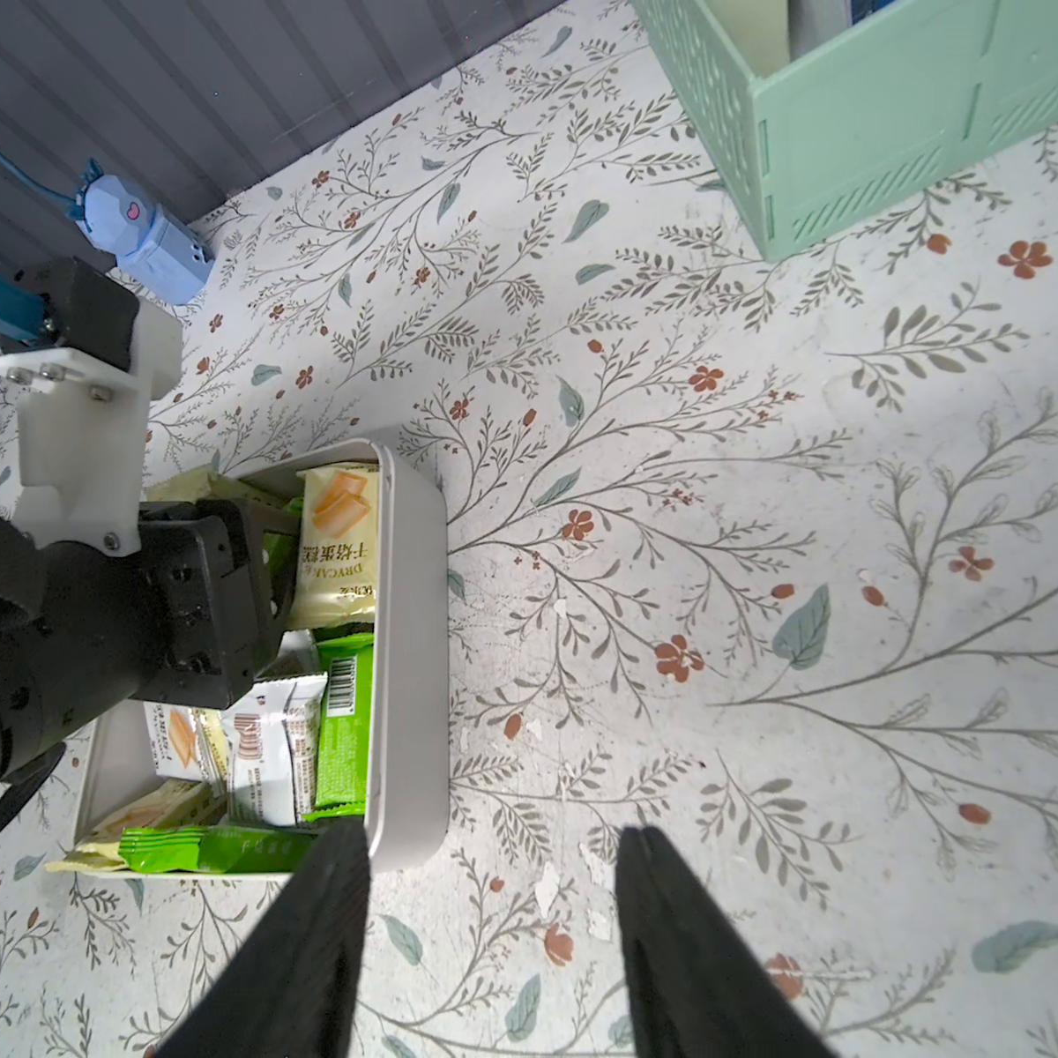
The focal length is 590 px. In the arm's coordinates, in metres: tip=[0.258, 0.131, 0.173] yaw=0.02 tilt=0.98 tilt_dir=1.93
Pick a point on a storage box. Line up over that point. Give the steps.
Storage box: at (408, 806)
Going straight down, the gripper lands at: (691, 834)
Gap right in the image ≈ -0.108 m
Gap up in the image ≈ 0.009 m
Image right, in the arm's axes = (cos(yaw), sin(yaw)) = (cos(0.02), sin(0.02)) = (1.000, 0.020)
Image up, in the arm's axes = (-sin(yaw), cos(yaw)) = (-0.020, 1.000)
Move = gap right × image right + gap up × image up = -0.108 × (1.000, 0.020) + 0.009 × (-0.020, 1.000) = (-0.108, 0.007) m
Target = tip + move = (0.258, 0.131) + (-0.108, 0.007) = (0.150, 0.138) m
Length of the move = √((-0.108)² + 0.007²) = 0.108 m
Lined up before the move (within 0.02 m)? 0.108 ≥ 0.02, so no
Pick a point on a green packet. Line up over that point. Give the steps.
Green packet: at (214, 850)
Going straight down, the gripper lands at: (691, 834)
Gap right in the image ≈ -0.179 m
Gap up in the image ≈ -0.006 m
Image right, in the arm's axes = (cos(yaw), sin(yaw)) = (cos(0.02), sin(0.02)) = (1.000, 0.020)
Image up, in the arm's axes = (-sin(yaw), cos(yaw)) = (-0.020, 1.000)
Move = gap right × image right + gap up × image up = -0.179 × (1.000, 0.020) + (-0.006) × (-0.020, 1.000) = (-0.179, -0.010) m
Target = tip + move = (0.258, 0.131) + (-0.179, -0.010) = (0.079, 0.121) m
Length of the move = √((-0.179)² + (-0.010)²) = 0.179 m
Lined up before the move (within 0.02 m)? 0.179 ≥ 0.02, so no
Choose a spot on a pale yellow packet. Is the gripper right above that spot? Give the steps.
Pale yellow packet: at (343, 490)
Going straight down, the gripper lands at: (691, 834)
Gap right in the image ≈ -0.138 m
Gap up in the image ≈ 0.143 m
Image right, in the arm's axes = (cos(yaw), sin(yaw)) = (cos(0.02), sin(0.02)) = (1.000, 0.020)
Image up, in the arm's axes = (-sin(yaw), cos(yaw)) = (-0.020, 1.000)
Move = gap right × image right + gap up × image up = -0.138 × (1.000, 0.020) + 0.143 × (-0.020, 1.000) = (-0.141, 0.140) m
Target = tip + move = (0.258, 0.131) + (-0.141, 0.140) = (0.117, 0.271) m
Length of the move = √((-0.141)² + 0.140²) = 0.199 m
Lined up (within 0.02 m)? 0.199 ≥ 0.02, so no
